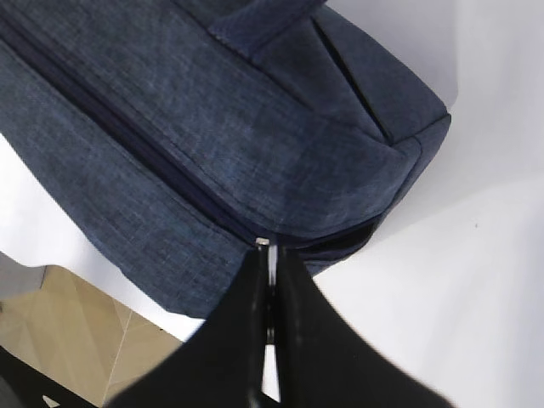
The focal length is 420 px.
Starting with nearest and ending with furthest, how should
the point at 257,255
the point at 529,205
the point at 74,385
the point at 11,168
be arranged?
1. the point at 257,255
2. the point at 529,205
3. the point at 11,168
4. the point at 74,385

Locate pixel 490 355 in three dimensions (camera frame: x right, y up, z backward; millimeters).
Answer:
(156, -121, -304)

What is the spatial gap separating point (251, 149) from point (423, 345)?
245 mm

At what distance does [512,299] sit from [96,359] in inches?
57.28

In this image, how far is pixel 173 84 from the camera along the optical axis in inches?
6.51

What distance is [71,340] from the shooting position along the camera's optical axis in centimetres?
145.7

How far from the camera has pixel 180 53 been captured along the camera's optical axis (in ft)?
0.525

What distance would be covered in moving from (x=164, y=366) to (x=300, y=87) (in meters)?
0.114

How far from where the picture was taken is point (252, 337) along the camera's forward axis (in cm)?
7.5

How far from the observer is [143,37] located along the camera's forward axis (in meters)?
0.167

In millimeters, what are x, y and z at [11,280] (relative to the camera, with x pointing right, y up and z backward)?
(-873, -308, -1399)

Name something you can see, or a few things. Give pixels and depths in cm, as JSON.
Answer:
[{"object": "bag", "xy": [213, 128], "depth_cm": 16.1}]

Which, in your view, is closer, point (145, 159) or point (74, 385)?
point (145, 159)

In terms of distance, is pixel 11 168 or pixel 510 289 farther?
pixel 11 168

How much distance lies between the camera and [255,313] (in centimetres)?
8.4

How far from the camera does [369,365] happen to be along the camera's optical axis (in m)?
0.066

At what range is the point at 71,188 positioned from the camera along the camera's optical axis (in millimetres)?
192

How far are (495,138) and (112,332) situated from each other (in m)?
1.402
